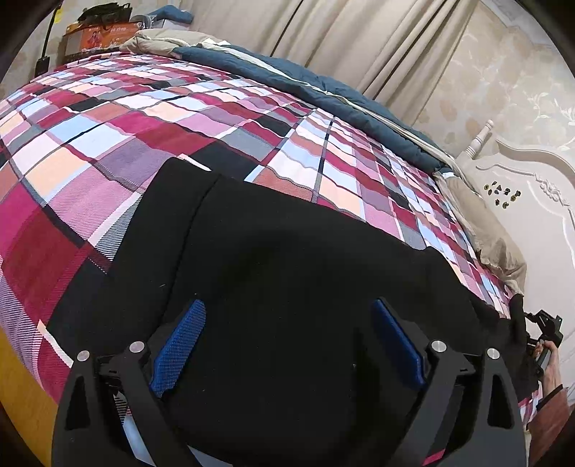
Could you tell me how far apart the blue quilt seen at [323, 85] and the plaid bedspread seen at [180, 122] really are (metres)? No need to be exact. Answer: Roughly 0.76 metres.
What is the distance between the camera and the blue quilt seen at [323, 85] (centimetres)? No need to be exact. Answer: That's 74 centimetres.
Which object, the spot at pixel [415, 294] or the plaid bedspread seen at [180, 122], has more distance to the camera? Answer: That's the plaid bedspread seen at [180, 122].
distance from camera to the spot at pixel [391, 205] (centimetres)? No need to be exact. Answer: Somewhere near 35 centimetres.
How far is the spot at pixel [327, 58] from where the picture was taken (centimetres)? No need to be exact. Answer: I'd estimate 113 centimetres.
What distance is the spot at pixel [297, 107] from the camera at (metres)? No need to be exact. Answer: Somewhere near 0.56 metres.
